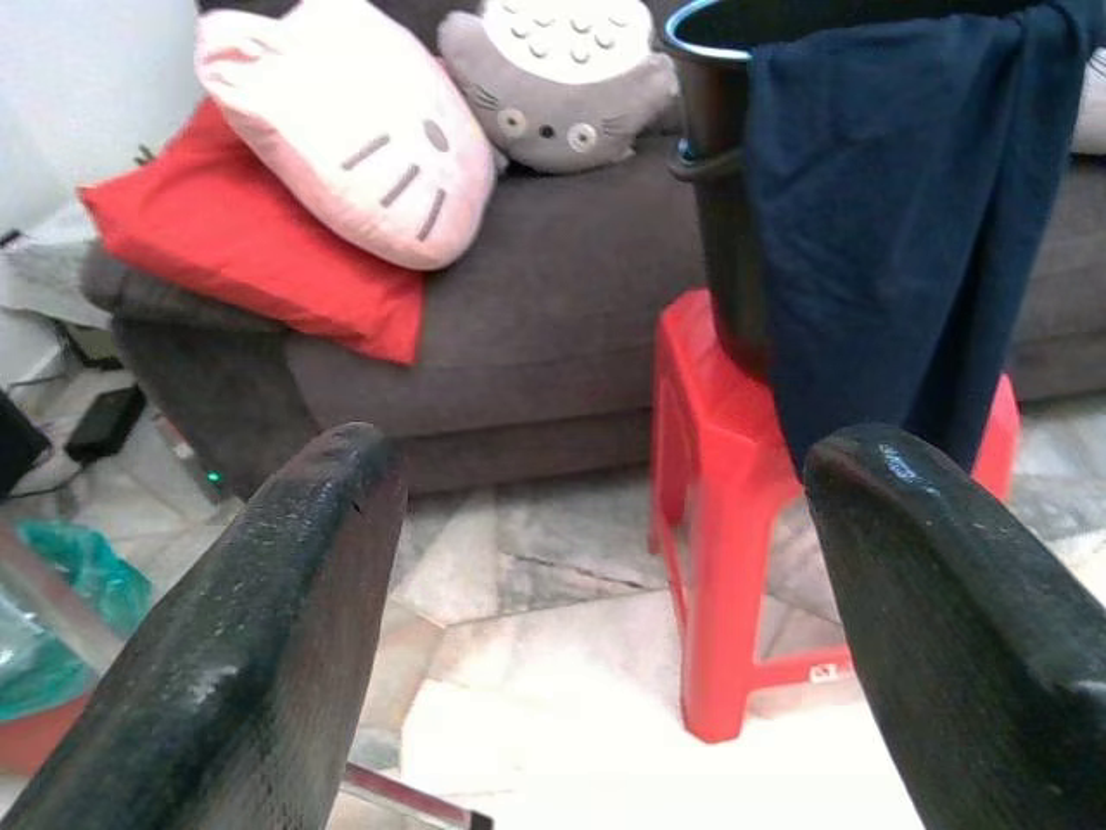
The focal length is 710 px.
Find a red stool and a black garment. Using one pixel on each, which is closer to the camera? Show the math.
Red stool: at (723, 476), depth ≈ 60.5 cm
Black garment: at (908, 142), depth ≈ 39.4 cm
Depths: 39.4 < 60.5
Closer to the camera: black garment
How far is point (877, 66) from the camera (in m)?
0.390
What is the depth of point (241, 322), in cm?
83.0
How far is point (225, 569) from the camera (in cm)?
6.3
